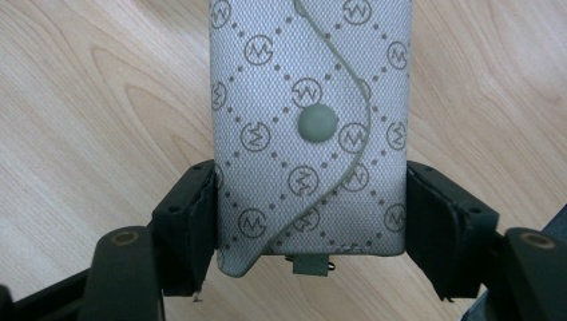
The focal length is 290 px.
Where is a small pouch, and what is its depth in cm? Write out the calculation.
Location: (310, 126)
Endpoints: (215, 138), (405, 138)
Apparent size = 405 - 215 = 190 px
Physical size ~ 5.4 cm
Depth = focal length * physical size / apparent size = 290 * 5.4 / 190 = 8.2 cm
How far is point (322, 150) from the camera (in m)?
0.081
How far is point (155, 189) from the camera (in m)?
0.174
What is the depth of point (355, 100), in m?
0.079
